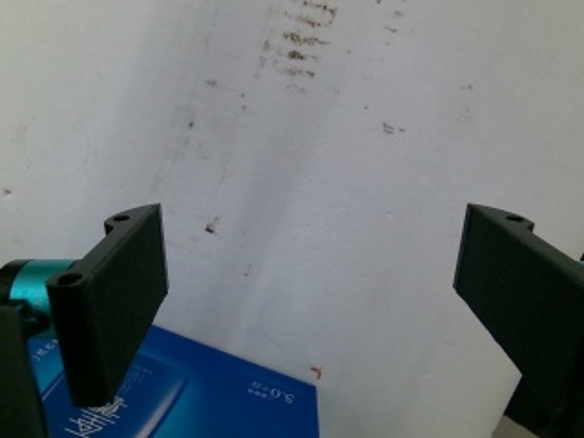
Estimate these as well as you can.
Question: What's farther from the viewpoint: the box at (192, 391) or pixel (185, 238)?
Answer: pixel (185, 238)

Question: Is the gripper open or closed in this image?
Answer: The gripper is open.

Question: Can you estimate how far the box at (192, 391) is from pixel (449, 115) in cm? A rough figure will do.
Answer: 25

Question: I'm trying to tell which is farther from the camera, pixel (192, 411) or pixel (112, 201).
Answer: pixel (112, 201)

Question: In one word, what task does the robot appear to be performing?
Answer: Grasping

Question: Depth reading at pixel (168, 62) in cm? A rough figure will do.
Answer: 27

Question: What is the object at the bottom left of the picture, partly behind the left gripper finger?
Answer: It is a flat, blue, box-like item with white printing on it.

